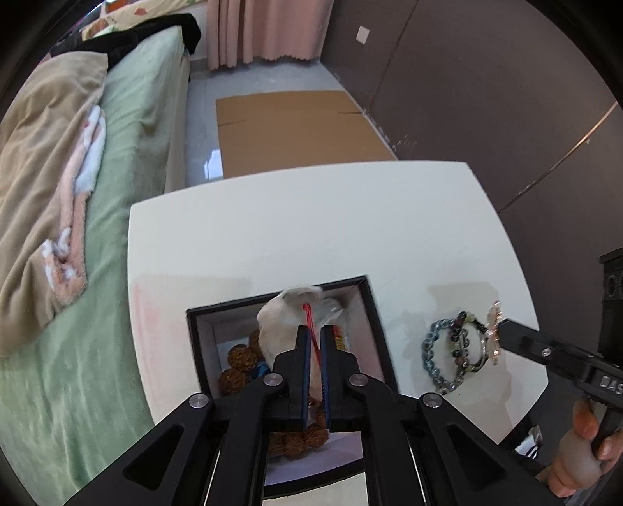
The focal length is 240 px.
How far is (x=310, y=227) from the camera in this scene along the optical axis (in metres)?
0.213

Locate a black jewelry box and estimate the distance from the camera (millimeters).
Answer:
[373,311], 138 millimeters

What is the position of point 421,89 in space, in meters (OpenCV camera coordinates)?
(0.401, -0.670, 0.631)

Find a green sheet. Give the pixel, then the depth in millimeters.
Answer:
(117, 195), 202 millimeters

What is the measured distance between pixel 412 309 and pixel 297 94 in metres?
1.232

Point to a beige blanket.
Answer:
(43, 156)

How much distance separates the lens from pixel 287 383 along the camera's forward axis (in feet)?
0.264

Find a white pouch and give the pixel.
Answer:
(284,318)

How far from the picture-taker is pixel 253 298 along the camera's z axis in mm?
129

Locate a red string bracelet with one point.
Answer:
(310, 322)

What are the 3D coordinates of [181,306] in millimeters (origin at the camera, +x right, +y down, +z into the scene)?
(-106, 29, 169)

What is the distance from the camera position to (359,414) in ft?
0.221

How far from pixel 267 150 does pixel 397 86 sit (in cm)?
61.2

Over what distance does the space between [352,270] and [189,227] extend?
150 mm

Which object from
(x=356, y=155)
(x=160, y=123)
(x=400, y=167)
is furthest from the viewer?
(x=356, y=155)

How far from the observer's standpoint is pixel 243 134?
2.724 feet

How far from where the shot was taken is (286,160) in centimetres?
81.0

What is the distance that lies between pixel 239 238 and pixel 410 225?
0.170 metres

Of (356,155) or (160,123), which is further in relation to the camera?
(356,155)

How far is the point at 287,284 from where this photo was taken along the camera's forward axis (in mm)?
192

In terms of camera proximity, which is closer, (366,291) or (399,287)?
(366,291)

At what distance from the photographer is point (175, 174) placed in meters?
0.472

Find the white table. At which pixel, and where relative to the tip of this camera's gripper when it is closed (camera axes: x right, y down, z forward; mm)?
(312, 218), offset (-1, -83, 86)
